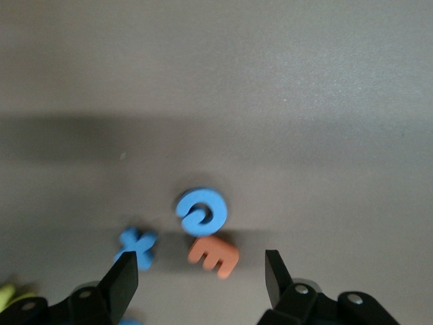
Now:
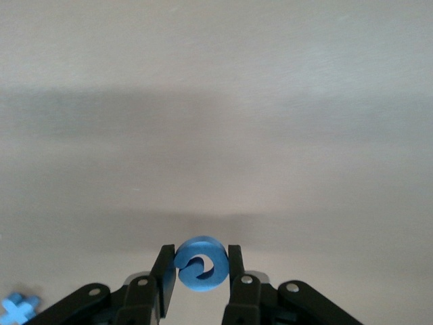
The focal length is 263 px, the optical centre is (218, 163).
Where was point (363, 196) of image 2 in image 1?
out of view
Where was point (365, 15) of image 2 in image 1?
out of view
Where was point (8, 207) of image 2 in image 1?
[137, 120]
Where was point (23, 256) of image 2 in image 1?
[146, 183]
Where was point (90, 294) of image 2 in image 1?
on the gripper
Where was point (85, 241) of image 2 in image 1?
[220, 164]
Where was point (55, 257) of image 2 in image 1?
[182, 184]
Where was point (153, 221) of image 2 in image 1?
[301, 139]
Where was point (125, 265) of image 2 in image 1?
[262, 195]
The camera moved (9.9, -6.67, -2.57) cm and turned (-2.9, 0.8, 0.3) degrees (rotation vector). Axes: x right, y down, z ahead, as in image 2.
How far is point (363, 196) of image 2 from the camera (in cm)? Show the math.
Same point in image 1: out of view, so can't triangulate
Depth by eye ~ 19.5 cm
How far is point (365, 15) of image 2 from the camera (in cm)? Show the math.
Same point in image 1: out of view, so can't triangulate
Depth by eye ~ 16.5 cm
